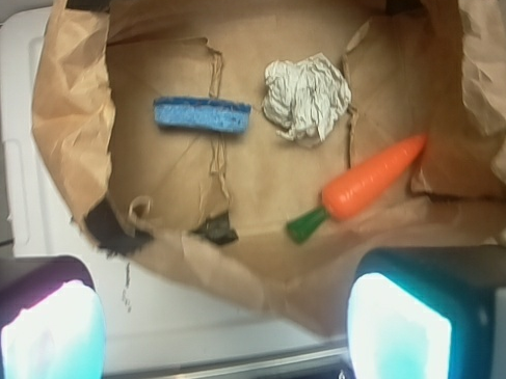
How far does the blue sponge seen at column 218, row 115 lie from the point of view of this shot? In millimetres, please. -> 237 millimetres
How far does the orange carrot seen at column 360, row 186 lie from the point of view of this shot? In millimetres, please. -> 243 millimetres
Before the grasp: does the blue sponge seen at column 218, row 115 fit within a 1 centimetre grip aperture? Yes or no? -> no
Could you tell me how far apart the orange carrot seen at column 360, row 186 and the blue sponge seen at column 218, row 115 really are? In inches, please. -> 4.4 inches
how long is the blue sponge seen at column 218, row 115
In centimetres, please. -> 6.6 centimetres
